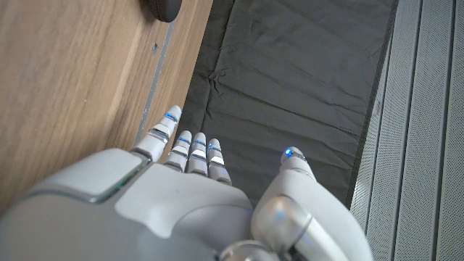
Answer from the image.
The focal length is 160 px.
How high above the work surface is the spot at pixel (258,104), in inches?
10.2 inches
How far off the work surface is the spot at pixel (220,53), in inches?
2.3 inches
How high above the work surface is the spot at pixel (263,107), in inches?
11.3 inches
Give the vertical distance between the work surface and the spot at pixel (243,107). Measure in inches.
8.0 inches
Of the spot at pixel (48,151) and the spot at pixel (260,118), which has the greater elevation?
The spot at pixel (260,118)
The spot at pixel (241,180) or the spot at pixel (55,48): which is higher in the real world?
The spot at pixel (241,180)
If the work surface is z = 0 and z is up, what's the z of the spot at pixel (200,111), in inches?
1.7 inches
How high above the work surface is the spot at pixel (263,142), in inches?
12.6 inches
